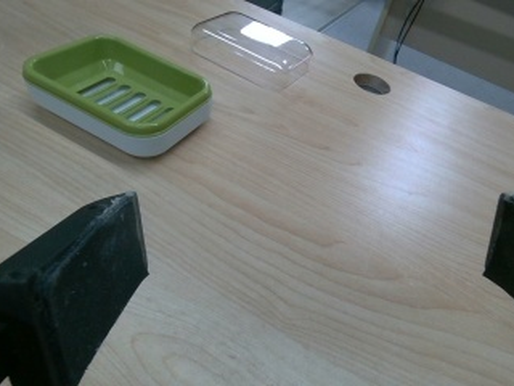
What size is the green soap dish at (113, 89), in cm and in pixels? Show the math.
Actual size ≈ 13.1 cm
Edge pixels: (42, 53), (193, 129)
Apparent size = √((193 − 42)² + (129 − 53)²) = 169 px
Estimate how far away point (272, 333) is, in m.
0.20
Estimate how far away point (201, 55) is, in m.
0.40
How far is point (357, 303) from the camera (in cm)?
22.9
